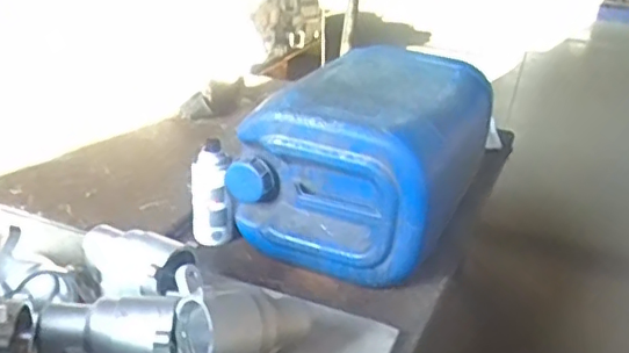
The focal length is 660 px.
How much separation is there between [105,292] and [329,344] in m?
0.27

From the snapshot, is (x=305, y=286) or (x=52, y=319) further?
(x=305, y=286)

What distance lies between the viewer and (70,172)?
1155 millimetres

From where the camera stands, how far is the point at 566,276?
177.4cm

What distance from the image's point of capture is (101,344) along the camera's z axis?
0.65 meters

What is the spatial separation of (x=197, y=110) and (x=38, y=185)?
0.42 m

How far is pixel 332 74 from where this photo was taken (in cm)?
106.3

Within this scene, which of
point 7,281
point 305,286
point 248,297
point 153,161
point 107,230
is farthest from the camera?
point 153,161

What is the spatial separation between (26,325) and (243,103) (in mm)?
943

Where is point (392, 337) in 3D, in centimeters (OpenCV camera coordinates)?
(9.6, 19.7, 81.3)

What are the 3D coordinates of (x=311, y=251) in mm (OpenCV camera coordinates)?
(-4, 104, 926)

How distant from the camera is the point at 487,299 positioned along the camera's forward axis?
149.2 cm

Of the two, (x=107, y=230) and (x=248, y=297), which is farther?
(x=107, y=230)

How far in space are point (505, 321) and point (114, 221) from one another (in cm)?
91.7

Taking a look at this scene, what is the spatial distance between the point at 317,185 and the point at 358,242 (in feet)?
0.32

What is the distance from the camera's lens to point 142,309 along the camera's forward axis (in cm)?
66.2

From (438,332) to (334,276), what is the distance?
610 mm

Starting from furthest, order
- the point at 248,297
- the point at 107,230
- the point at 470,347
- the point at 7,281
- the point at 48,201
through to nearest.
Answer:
1. the point at 470,347
2. the point at 48,201
3. the point at 107,230
4. the point at 7,281
5. the point at 248,297

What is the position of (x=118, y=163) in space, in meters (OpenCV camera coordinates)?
(-0.355, -0.024, 1.207)

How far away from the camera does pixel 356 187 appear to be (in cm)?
88.4

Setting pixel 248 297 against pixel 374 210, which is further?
pixel 374 210

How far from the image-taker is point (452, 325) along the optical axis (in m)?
1.47

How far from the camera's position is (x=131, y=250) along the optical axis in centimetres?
78.7
